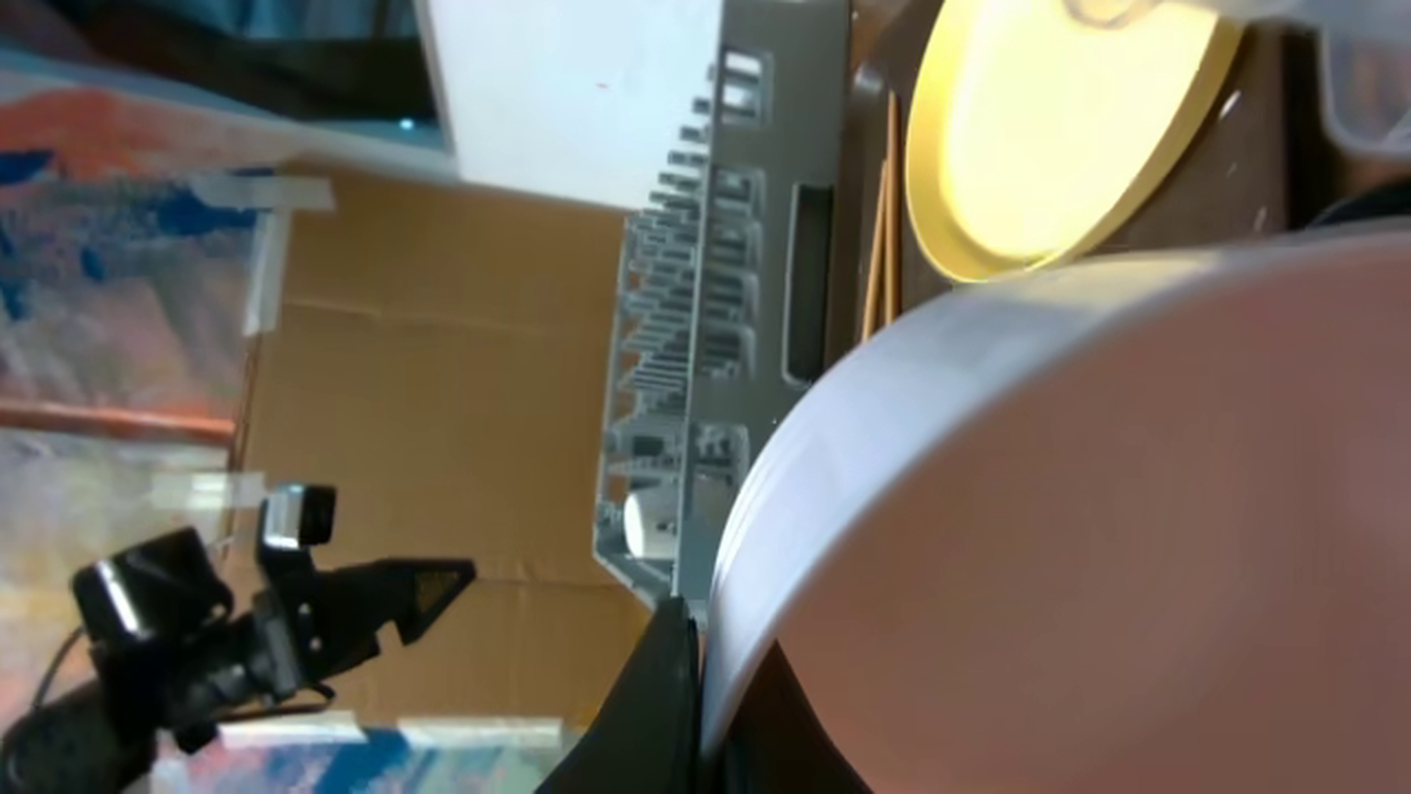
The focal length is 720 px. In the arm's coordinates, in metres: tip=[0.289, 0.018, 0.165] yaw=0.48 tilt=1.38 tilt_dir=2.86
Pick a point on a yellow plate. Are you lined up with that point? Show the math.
Yellow plate: at (1061, 106)
Spot straight below the gripper: (1249, 653)
Gap right in the image: about -0.100 m
Gap up in the image: about 0.209 m
Image right, in the arm's axes = (cos(yaw), sin(yaw)) = (cos(0.48), sin(0.48)) = (0.887, 0.462)
Image up, in the arm's axes = (-sin(yaw), cos(yaw)) = (-0.462, 0.887)
Move = gap right * image right + gap up * image up = -0.100 * (0.887, 0.462) + 0.209 * (-0.462, 0.887) = (-0.185, 0.139) m
Target = tip + move = (0.289, 0.018) + (-0.185, 0.139) = (0.104, 0.157) m
Length of the move = sqrt((-0.185)^2 + 0.139^2) = 0.231 m
Lined up (within 0.02 m)? 0.231 >= 0.02, so no
